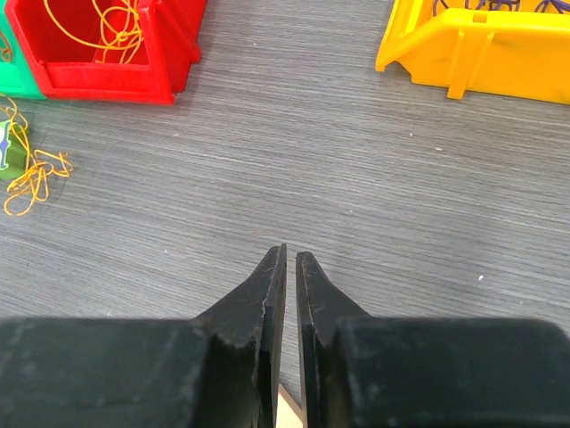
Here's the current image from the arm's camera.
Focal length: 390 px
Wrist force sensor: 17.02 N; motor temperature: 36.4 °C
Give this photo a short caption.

Gripper above a grey surface with colourful bins

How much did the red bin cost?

Can't tell from the photo.

Quick one: depth of the surface at (x=388, y=94)? A rough figure will do.

0.28 m

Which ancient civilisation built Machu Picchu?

The Inca

Tell me how far it is between the yellow bin near (x=523, y=53) and the surface at (x=77, y=134). A rough figure will do.

0.34 m

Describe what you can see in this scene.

A dark gripper points down over a grey, wood-grain surface that is mostly empty in the middle. Plastic bins in red, yellow and green sit along the top edge, with yellow cord in the red one and purple cord in the yellow one. More yellow cord lies beside a green object on the left.

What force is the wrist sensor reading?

17.02 N

